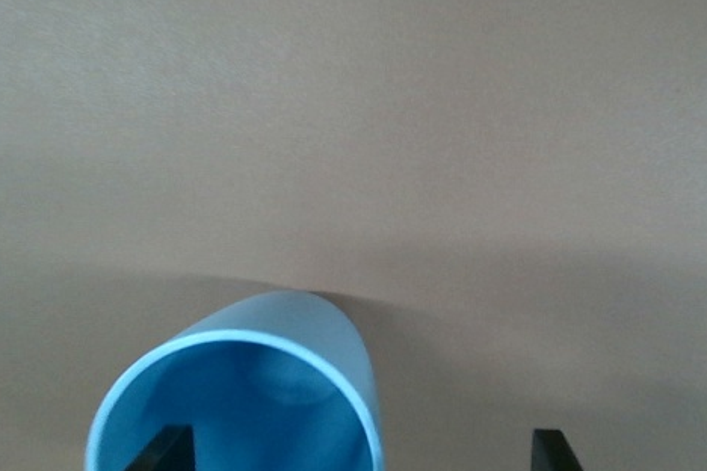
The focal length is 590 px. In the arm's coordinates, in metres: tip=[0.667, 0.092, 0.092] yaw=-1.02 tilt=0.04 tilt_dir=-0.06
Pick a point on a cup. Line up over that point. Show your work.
Cup: at (242, 446)
Where the gripper would land: (368, 442)
Gap right in the image ≈ -0.051 m
Gap up in the image ≈ -0.027 m
Image right, in the arm's axes = (cos(yaw), sin(yaw)) = (cos(-1.02), sin(-1.02)) = (0.523, -0.852)
Image up, in the arm's axes = (-sin(yaw), cos(yaw)) = (0.852, 0.523)
Move = gap right * image right + gap up * image up = -0.051 * (0.523, -0.852) + (-0.027) * (0.852, 0.523) = (-0.050, 0.029) m
New position = tip + move = (0.667, 0.092) + (-0.050, 0.029) = (0.617, 0.121) m
Distance to move = sqrt((-0.050)^2 + 0.029^2) = 0.058 m
Lined up to begin with (within 0.02 m)? 0.058 >= 0.02, so no
